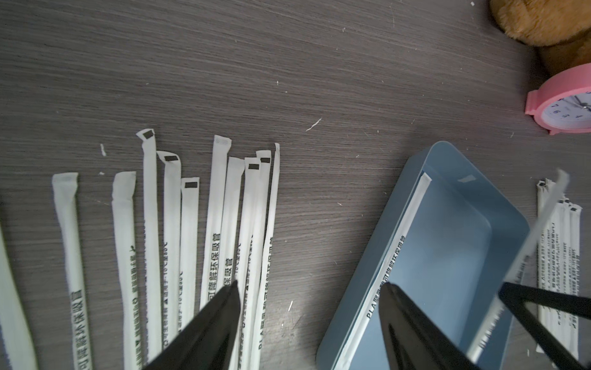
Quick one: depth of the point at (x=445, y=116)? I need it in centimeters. About 29.1 centimeters
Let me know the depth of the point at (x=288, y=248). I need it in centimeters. About 21.3 centimeters
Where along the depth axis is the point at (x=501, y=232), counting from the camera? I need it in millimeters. About 276 millimeters
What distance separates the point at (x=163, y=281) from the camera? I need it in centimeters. About 18.3 centimeters
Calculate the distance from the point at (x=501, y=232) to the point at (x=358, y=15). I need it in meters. About 0.325 meters
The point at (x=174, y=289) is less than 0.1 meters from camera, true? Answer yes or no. No
